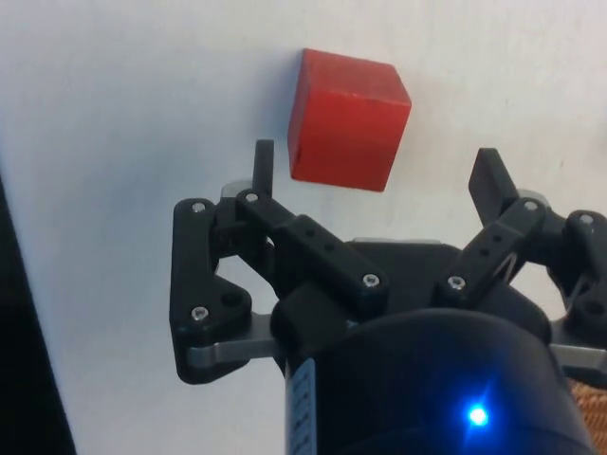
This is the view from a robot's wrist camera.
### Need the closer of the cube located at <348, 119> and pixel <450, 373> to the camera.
Pixel <450, 373>.

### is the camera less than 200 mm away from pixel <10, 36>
No.

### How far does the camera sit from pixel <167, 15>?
286 mm.

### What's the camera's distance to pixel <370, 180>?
289 mm.

